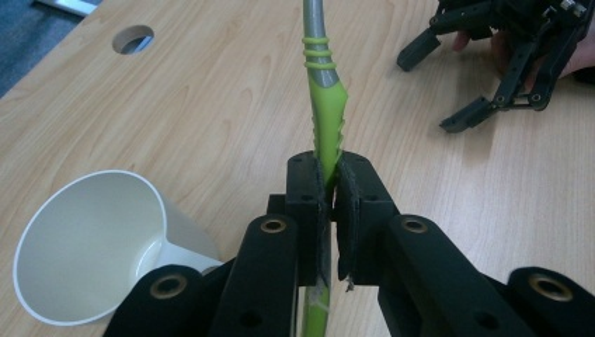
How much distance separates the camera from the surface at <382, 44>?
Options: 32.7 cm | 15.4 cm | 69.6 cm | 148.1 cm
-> 32.7 cm
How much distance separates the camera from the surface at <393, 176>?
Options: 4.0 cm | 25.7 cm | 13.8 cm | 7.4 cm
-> 25.7 cm
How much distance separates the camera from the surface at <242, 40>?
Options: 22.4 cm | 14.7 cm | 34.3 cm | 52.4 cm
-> 34.3 cm
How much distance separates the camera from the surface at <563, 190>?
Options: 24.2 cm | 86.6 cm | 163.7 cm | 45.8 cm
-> 24.2 cm
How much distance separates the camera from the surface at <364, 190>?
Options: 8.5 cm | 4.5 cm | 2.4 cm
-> 8.5 cm
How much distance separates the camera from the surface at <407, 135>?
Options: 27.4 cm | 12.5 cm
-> 27.4 cm
